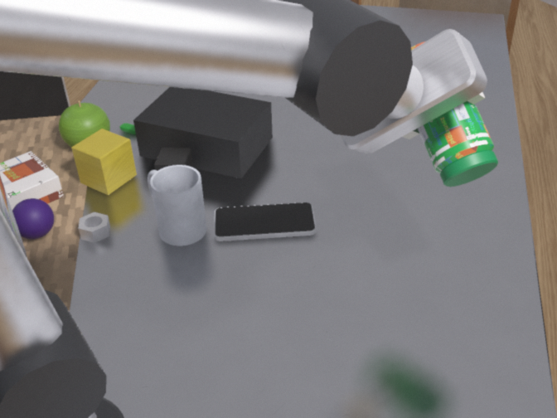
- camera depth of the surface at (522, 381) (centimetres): 77
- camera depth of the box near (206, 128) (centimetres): 108
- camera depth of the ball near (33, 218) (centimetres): 95
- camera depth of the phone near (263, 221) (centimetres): 99
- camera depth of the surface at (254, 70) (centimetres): 49
